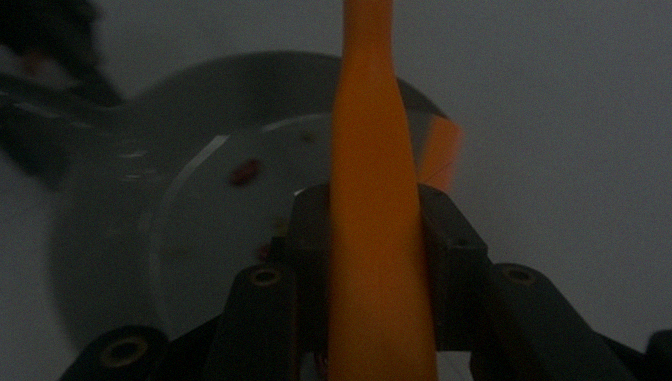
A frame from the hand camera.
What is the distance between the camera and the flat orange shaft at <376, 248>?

0.085 m.

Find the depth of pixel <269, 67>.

0.202 m.

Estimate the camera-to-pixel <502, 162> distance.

0.196 m.

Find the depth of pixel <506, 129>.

0.208 m.

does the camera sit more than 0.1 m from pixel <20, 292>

Yes.

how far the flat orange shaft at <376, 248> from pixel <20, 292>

0.172 m.

